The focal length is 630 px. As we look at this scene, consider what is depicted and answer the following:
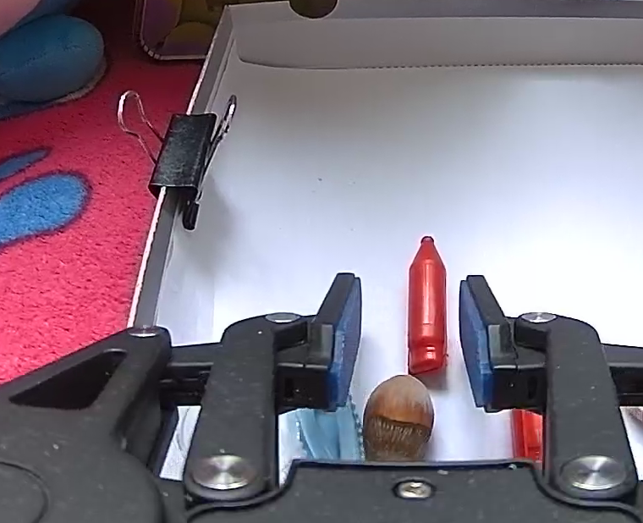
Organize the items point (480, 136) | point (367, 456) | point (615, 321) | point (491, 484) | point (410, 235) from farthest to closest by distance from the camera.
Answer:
1. point (480, 136)
2. point (410, 235)
3. point (615, 321)
4. point (367, 456)
5. point (491, 484)

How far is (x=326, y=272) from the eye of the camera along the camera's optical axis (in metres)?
0.196

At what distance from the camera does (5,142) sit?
9.80 inches

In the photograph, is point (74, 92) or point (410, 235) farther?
point (74, 92)

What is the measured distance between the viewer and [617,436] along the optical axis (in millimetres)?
67

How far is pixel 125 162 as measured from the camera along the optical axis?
236mm

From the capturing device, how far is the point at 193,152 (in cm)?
18.6

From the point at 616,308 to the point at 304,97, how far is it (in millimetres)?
145

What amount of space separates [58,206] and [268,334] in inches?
5.99

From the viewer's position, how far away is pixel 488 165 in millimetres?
220

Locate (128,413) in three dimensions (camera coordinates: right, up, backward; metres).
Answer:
(-0.026, -0.021, -0.081)

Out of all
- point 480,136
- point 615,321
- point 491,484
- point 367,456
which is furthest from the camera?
point 480,136

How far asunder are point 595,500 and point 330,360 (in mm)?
57

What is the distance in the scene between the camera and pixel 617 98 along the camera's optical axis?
0.237 metres

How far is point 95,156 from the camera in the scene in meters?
0.239

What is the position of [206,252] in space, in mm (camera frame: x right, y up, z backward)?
(-36, 2, -199)

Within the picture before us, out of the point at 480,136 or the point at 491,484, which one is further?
the point at 480,136

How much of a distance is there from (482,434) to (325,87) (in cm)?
15.5

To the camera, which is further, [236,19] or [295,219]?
[236,19]

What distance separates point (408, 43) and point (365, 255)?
10.5cm

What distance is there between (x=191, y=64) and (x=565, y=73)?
170 mm

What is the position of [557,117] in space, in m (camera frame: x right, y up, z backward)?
(0.093, 0.056, -0.233)

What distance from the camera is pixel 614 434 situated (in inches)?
2.64
